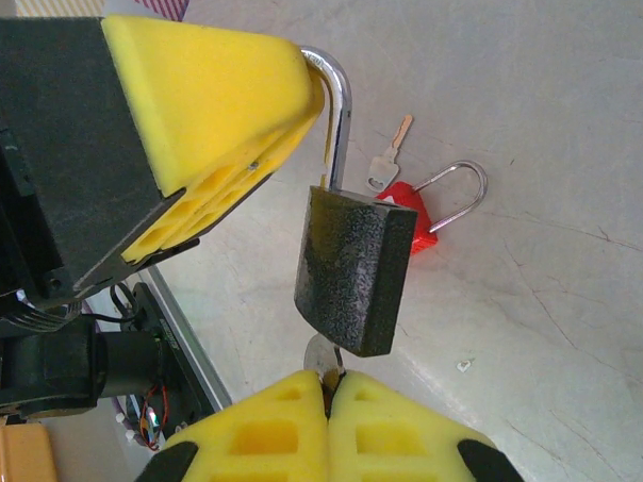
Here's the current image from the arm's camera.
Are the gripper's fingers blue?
No, they're yellow.
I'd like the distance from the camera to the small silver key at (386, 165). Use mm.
274
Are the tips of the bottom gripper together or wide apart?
Together, pinching a key.
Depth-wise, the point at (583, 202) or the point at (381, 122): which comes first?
point at (583, 202)
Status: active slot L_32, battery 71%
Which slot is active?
The active slot is L_32.
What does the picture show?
Yellow robot grippers hold a dark padlock by its shackle and a key at its base, with a red padlock and another key on the pale surface below.
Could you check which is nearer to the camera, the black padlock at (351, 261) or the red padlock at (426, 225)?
black padlock
